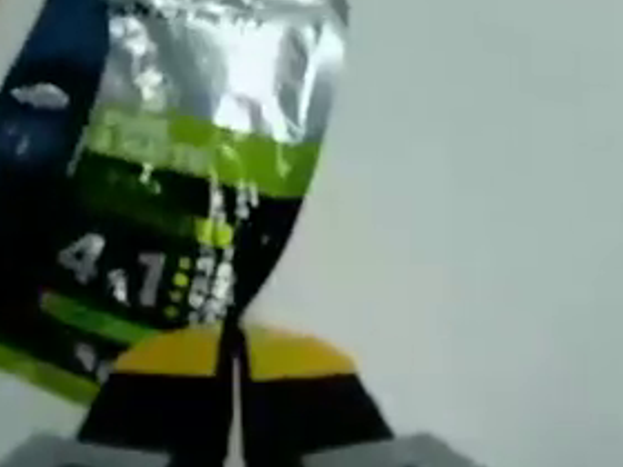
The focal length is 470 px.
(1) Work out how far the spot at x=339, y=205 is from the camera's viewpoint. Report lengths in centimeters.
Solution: 14.0
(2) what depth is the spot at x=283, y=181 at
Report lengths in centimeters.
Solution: 13.8
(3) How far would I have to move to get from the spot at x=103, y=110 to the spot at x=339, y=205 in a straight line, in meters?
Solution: 0.081
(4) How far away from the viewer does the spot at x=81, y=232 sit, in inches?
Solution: 5.1
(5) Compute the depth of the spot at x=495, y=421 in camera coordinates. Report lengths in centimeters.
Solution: 13.0
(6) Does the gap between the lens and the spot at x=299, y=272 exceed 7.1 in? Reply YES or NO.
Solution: NO
